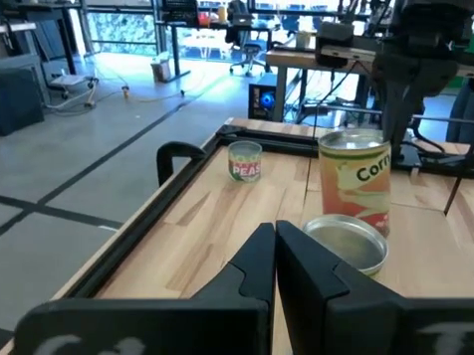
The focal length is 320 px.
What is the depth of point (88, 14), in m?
4.804
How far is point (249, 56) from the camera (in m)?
4.674
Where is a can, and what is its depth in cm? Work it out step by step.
Pixel: (354, 147)
Endpoints: (322, 182), (389, 182)
Span in the image = 389 - 322 = 67 px
Actual span ~ 6.3 cm
Distance from the camera = focal length * actual span / span in the image = 320 * 6.3 / 67 = 30.1 cm
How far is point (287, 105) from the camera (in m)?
2.736
